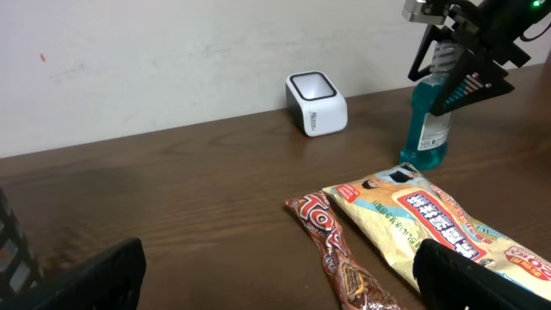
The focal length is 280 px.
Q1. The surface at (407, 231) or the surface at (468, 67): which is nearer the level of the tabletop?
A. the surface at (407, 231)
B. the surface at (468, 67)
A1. A. the surface at (407, 231)

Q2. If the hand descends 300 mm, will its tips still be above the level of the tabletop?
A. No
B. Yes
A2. A. No

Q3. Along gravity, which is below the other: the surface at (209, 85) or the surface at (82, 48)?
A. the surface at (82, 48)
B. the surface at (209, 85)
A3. B. the surface at (209, 85)

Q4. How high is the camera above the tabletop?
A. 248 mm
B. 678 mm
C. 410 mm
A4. A. 248 mm

